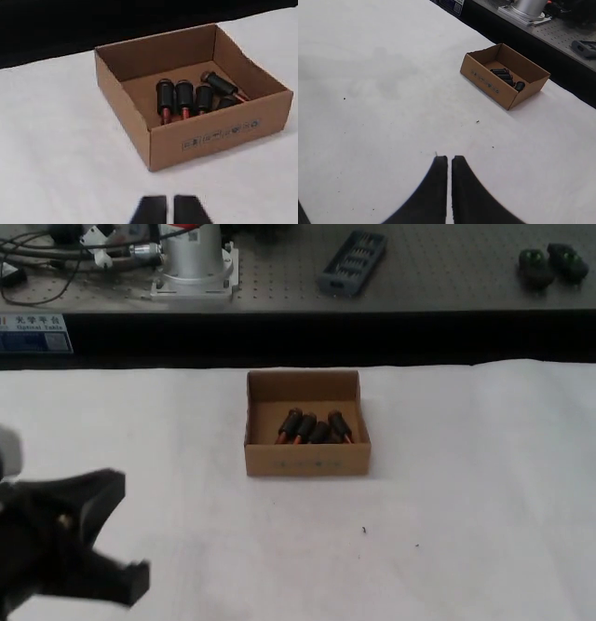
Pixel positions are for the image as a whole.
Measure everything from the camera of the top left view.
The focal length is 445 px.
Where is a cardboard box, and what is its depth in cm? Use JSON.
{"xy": [211, 134], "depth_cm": 39.7}
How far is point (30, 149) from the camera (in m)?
0.416
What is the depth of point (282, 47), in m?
0.560
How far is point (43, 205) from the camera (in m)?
0.368
